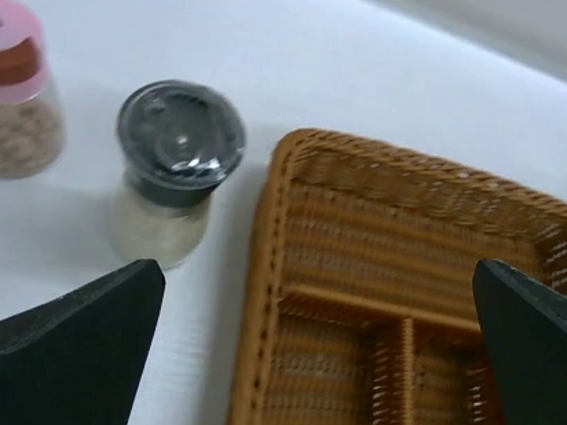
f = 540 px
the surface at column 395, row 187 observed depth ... 42.5 centimetres
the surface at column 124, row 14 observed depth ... 45.1 centimetres
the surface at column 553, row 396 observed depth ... 9.2 centimetres
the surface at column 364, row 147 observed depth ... 39.4 centimetres
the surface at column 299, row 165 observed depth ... 40.1 centimetres
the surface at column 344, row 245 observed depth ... 41.5 centimetres
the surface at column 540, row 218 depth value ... 44.6 centimetres
